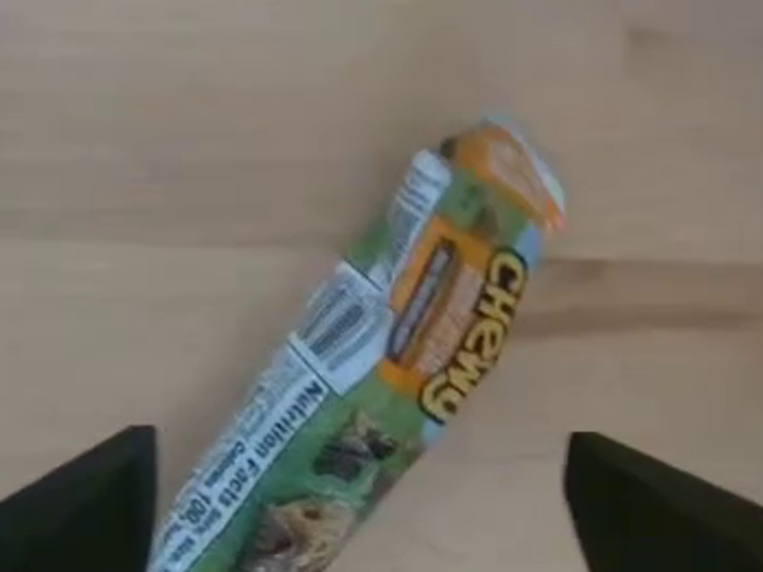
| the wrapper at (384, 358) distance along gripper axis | 2.7 centimetres |
